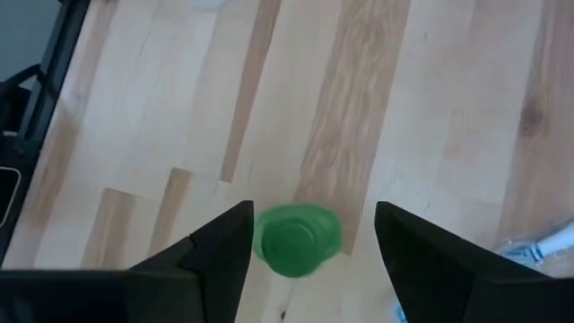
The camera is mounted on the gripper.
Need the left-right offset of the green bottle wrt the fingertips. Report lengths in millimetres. 7 mm left, roughly.
